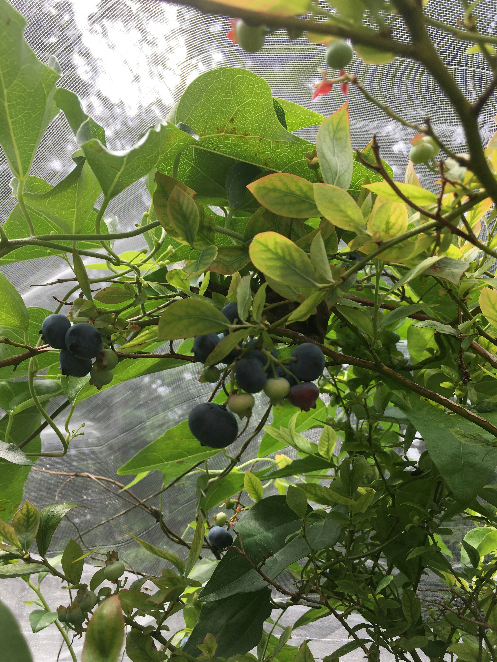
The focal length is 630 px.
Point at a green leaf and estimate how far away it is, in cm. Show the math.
Position in the image: (264, 541)
Edges: (199, 596), (328, 519)
Apparent size = sqrt((328 - 199)^2 + (596 - 519)^2) = 150 px
Real size: about 6.2 cm
Depth = focal length * real size / apparent size = 630 * 6.2 / 150 = 26.0 cm
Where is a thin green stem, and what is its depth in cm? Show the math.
Position in the image: (24, 206)
Edges: (18, 180), (32, 236)
Apparent size = sqrt((32 - 18)^2 + (236 - 180)^2) = 58 px
Real size: about 2.0 cm
Depth = focal length * real size / apparent size = 630 * 2.0 / 58 = 21.7 cm
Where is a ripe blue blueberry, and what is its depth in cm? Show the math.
Position in the image: (213, 425)
Edges: (191, 411), (234, 439)
Apparent size = sqrt((234 - 191)^2 + (439 - 411)^2) = 51 px
Real size: about 1.6 cm
Depth = focal length * real size / apparent size = 630 * 1.6 / 51 = 19.8 cm
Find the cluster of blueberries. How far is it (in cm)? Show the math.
Position in the image: (250, 382)
Edges: (189, 413), (322, 352)
Apparent size = sqrt((322 - 189)^2 + (413 - 352)^2) = 146 px
Real size: about 4.6 cm
Depth = focal length * real size / apparent size = 630 * 4.6 / 146 = 19.8 cm
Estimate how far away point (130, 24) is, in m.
0.330
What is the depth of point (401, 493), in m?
0.277
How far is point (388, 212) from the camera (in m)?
0.191
